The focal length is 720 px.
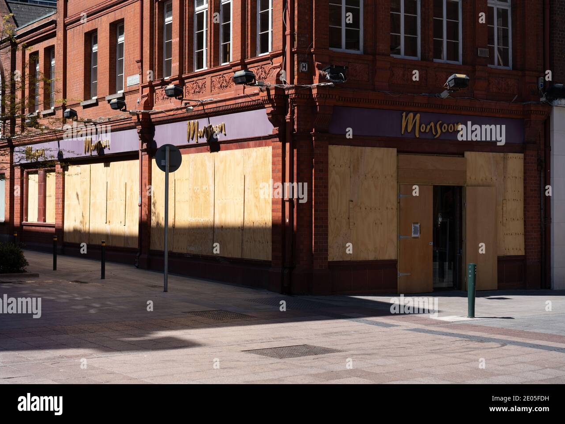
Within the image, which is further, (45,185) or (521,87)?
(45,185)

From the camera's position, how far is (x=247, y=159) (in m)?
18.0

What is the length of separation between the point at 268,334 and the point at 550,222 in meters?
11.1

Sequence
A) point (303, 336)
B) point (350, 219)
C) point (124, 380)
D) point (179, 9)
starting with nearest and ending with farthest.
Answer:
1. point (124, 380)
2. point (303, 336)
3. point (350, 219)
4. point (179, 9)

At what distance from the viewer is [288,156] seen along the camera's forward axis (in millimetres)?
16390

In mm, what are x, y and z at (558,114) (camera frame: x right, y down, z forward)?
(7372, -2613, 19163)

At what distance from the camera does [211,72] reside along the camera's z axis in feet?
62.6

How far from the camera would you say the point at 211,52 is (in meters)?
19.0

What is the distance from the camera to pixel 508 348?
398 inches

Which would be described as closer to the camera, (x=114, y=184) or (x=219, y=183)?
(x=219, y=183)

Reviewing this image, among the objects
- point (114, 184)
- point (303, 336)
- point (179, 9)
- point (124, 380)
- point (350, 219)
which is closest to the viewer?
point (124, 380)

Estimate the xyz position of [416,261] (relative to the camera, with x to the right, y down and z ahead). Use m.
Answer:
(3.24, 1.19, 17.37)

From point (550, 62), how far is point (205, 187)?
9884 mm

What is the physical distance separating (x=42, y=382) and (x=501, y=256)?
13.8 metres

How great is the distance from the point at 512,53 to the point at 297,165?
23.5 feet

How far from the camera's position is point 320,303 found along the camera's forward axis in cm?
1494

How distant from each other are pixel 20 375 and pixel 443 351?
5.46 metres

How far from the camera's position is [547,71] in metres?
19.2

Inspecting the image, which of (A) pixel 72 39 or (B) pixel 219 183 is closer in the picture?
(B) pixel 219 183

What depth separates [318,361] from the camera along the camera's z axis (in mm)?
8945

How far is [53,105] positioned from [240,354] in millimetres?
21485

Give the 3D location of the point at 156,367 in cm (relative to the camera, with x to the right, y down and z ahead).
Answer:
(-147, 180, 835)

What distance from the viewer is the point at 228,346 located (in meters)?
9.93
